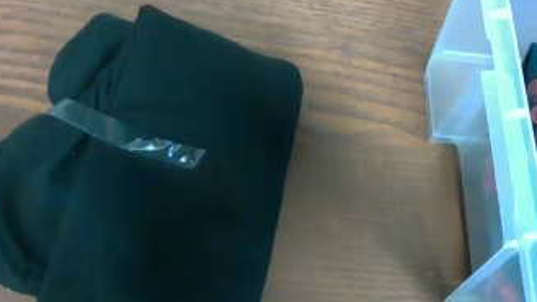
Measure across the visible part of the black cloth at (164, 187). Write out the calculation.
Physical size: about 13.5 cm
Endpoints: (18, 129), (273, 232)
Size in pixels = sqrt((273 - 18)^2 + (232 - 129)^2) = 275 px
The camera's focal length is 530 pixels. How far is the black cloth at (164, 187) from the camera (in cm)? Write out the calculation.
Depth = focal length * physical size / size in pixels = 530 * 13.5 / 275 = 26.0 cm
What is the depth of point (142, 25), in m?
0.29
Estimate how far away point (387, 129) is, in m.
0.35
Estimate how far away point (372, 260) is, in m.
0.31
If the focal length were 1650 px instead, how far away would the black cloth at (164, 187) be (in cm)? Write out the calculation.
Depth = focal length * physical size / size in pixels = 1650 * 13.5 / 275 = 81.0 cm
